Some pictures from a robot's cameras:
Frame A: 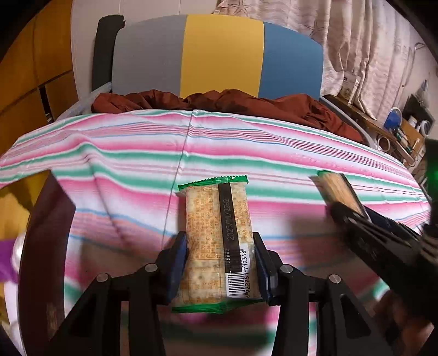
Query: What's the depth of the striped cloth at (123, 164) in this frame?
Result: Roughly 17.7 centimeters.
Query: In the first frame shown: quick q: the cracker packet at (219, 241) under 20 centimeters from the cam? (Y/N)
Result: Y.
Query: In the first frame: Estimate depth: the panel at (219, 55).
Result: I'd estimate 58.1 centimeters.
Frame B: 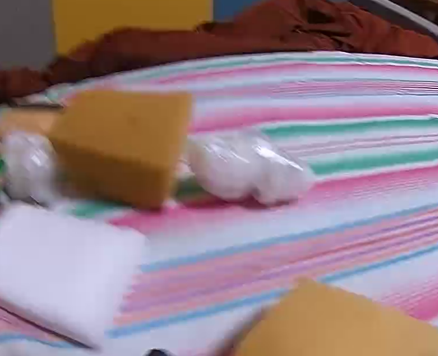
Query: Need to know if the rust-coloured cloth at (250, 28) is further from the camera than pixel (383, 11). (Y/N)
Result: N.
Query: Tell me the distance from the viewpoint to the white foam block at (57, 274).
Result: Its depth is about 14.5 centimeters.
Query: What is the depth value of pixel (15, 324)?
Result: 14.3 centimeters or so.
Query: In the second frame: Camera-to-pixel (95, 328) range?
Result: About 13.3 centimeters.
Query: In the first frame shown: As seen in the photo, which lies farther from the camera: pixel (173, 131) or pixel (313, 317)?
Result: Pixel (173, 131), I'd say.
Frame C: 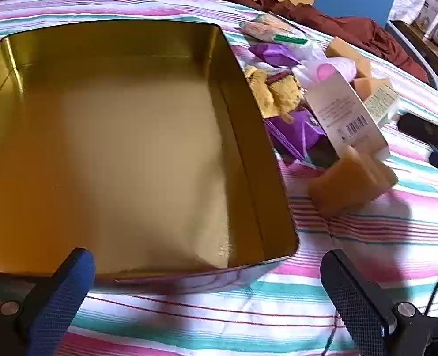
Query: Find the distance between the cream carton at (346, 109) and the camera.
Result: 23.2 centimeters or so.
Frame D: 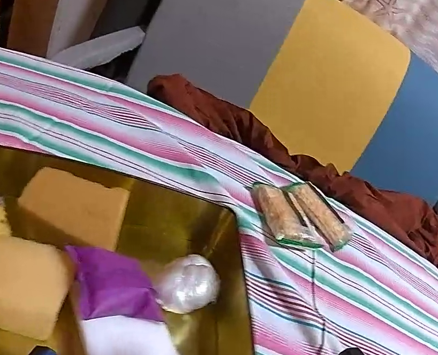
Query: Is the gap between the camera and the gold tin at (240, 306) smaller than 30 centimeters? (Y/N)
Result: Y.
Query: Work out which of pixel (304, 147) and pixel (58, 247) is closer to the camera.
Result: That would be pixel (58, 247).
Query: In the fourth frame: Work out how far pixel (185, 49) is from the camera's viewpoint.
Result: Roughly 93.0 centimeters from the viewpoint.
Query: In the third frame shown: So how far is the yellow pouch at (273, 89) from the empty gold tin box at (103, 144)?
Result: Looks like 16.9 centimeters.
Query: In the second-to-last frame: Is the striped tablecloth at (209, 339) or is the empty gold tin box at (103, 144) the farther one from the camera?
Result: the empty gold tin box
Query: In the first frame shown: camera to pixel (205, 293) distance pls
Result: I'd say 8.2 centimeters.
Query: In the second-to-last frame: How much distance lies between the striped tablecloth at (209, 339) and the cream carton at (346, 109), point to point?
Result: It's about 22.6 centimeters.
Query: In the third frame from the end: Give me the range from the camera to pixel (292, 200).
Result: It's roughly 20.3 centimeters from the lens.
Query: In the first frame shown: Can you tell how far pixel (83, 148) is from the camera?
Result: I'd estimate 18.3 centimeters.
